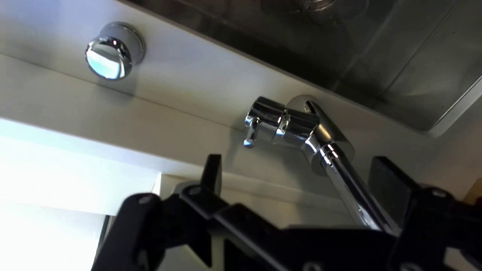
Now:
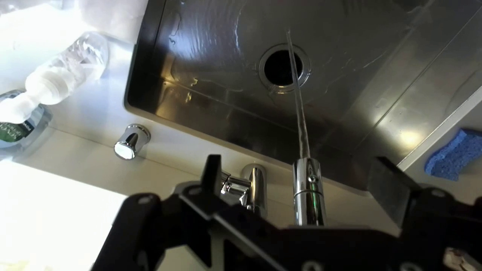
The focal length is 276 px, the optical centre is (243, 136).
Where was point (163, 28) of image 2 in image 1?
out of view
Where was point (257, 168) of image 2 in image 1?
[313, 102]
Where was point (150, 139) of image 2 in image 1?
[144, 54]
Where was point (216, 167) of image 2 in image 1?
on the gripper
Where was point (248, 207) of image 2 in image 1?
[325, 149]
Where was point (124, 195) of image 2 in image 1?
[114, 148]
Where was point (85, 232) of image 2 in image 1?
[31, 236]
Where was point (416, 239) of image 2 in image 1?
on the gripper
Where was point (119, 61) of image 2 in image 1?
out of view
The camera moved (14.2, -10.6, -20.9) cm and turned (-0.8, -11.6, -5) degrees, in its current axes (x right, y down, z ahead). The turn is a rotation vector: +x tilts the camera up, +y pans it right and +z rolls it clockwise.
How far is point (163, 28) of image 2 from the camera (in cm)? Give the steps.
In image 1: out of view, so can't triangulate
Depth by eye ≈ 58.5 cm
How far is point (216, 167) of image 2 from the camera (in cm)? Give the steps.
In image 1: it moves with the camera, so can't triangulate
Depth by eye ≈ 13.9 cm
